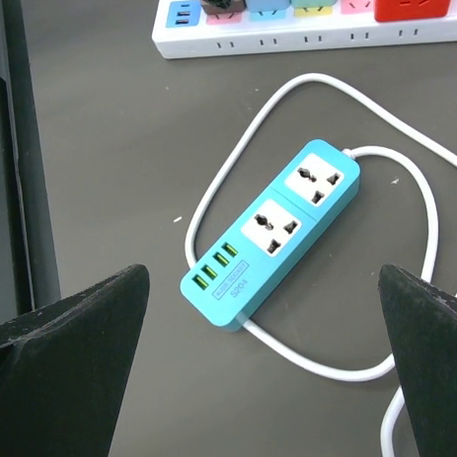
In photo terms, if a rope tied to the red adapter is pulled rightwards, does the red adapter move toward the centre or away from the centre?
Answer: away from the centre
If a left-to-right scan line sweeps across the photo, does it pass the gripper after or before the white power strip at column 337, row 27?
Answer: before
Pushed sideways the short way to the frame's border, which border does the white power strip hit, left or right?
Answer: right
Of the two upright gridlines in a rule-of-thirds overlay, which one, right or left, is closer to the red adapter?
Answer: right
